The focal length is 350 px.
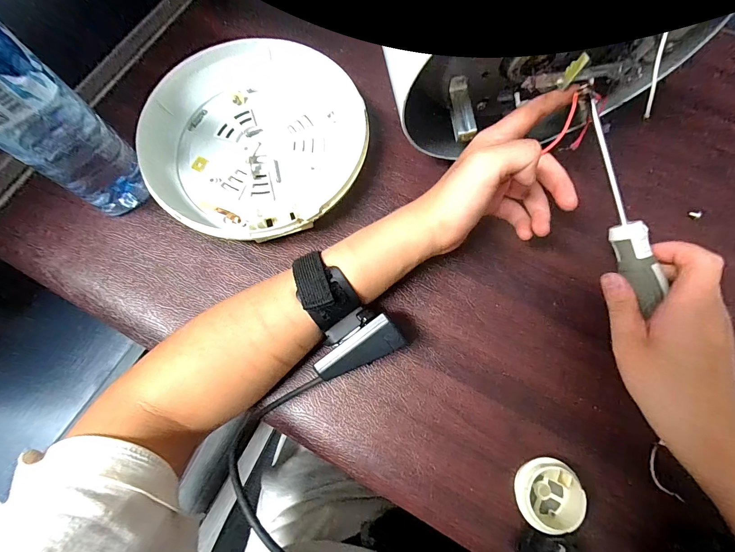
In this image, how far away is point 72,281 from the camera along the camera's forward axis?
31.1 centimetres

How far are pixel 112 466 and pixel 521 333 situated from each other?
29.4cm

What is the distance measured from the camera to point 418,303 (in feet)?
1.003

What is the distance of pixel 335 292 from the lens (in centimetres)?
23.4

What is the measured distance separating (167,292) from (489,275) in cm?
28.7

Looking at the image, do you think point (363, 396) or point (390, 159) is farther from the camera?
point (390, 159)

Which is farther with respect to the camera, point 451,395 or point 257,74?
point 257,74

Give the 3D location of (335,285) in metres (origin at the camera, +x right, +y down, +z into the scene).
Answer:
(-0.022, 0.006, 0.236)

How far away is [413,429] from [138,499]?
18.3cm

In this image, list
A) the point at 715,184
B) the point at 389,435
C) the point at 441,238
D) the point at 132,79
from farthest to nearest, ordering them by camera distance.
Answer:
the point at 132,79
the point at 715,184
the point at 389,435
the point at 441,238

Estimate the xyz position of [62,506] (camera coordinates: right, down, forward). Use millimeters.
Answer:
(-146, 110, 166)

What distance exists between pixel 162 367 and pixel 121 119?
30.8 centimetres

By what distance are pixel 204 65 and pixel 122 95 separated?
116mm

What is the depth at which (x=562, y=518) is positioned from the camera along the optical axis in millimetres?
254

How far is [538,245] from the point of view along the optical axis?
322mm

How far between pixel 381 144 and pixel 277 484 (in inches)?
16.45

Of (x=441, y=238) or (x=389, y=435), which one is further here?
(x=389, y=435)

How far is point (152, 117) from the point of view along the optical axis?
321mm

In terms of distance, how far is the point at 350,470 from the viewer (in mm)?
271

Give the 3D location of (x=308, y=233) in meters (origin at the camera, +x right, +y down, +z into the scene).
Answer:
(-0.055, -0.040, 0.325)

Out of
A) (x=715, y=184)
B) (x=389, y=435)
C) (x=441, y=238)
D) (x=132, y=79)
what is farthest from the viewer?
(x=132, y=79)

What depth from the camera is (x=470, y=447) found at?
27.2cm

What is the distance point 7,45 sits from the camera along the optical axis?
20.7cm
